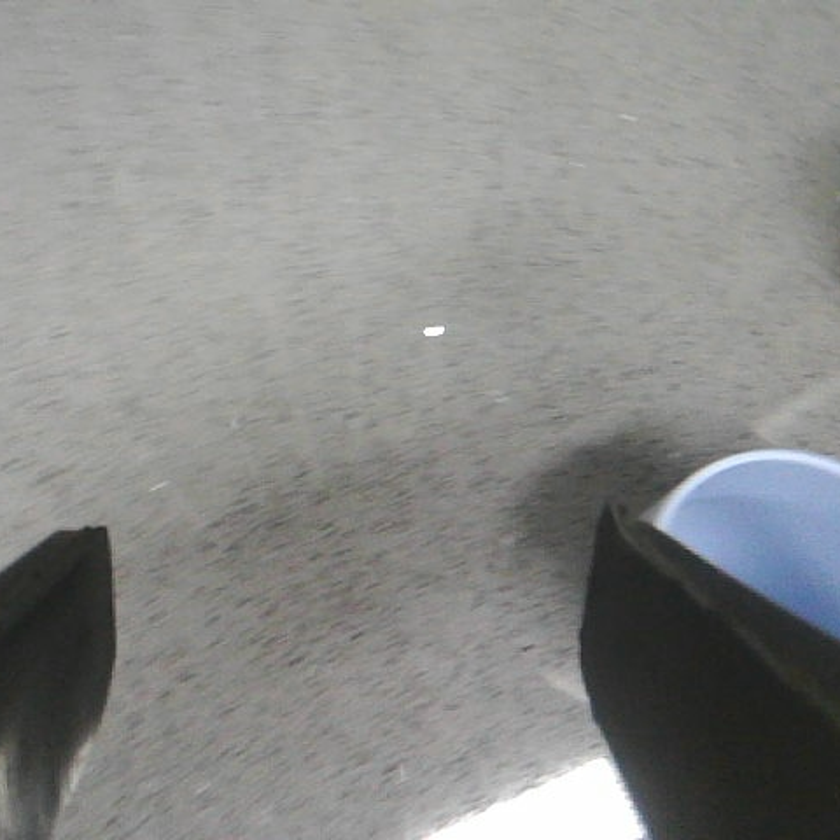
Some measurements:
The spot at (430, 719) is 0.0 centimeters above the tabletop.
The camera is 34.4 centimeters above the tabletop.
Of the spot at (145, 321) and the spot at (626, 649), the spot at (626, 649) is higher.
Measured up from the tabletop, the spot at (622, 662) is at 23.5 centimeters.
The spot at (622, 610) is 23.7 centimeters above the tabletop.
